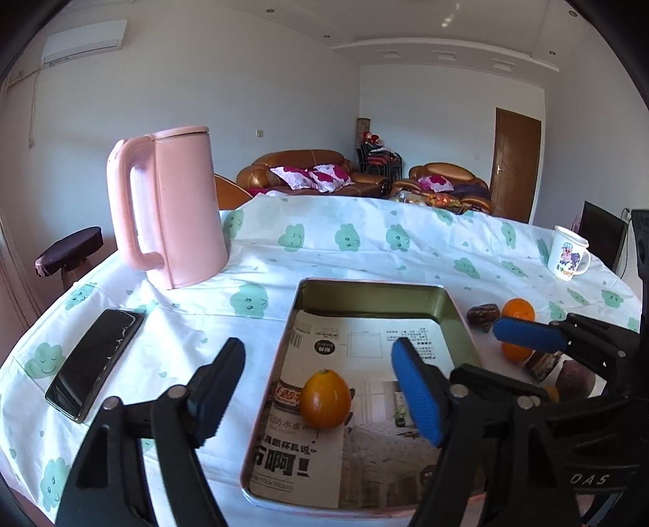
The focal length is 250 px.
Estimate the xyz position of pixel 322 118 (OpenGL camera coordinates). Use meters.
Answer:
(0.078, 2.488, -3.325)

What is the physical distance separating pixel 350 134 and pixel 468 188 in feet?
7.642

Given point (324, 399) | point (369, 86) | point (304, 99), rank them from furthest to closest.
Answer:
point (369, 86), point (304, 99), point (324, 399)

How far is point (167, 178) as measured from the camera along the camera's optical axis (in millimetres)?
246

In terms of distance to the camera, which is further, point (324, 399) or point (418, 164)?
point (418, 164)

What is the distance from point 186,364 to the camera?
0.188 meters

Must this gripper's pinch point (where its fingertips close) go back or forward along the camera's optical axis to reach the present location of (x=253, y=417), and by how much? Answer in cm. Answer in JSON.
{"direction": "forward", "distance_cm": 2.5}

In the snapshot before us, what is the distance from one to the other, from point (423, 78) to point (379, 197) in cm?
269.5

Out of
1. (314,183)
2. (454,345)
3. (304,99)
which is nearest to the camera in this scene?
(454,345)

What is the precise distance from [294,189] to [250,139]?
36.34 inches

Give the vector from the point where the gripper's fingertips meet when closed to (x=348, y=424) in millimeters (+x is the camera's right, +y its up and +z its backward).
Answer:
(22, -70, -23)

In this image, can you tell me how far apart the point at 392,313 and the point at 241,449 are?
197mm

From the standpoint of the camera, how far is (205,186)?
0.297m

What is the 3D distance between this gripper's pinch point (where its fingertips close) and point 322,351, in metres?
0.091

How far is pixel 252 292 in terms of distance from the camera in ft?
0.955

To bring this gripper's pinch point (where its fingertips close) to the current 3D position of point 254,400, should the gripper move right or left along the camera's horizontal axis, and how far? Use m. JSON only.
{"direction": "left", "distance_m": 0.048}

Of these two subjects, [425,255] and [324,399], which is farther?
[425,255]

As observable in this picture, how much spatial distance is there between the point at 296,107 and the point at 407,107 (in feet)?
7.101

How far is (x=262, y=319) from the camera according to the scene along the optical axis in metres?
0.253

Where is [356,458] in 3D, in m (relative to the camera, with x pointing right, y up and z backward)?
(0.025, -0.119, -0.129)

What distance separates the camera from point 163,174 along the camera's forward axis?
24.0 centimetres

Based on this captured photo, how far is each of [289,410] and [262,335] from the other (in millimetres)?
90

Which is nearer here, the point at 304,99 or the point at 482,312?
the point at 482,312

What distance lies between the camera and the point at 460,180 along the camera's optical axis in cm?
324.7

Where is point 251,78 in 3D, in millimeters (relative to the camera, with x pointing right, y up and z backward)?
(-773, 2324, -2119)

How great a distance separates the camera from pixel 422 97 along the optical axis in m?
3.264

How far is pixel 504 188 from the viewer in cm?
316.4
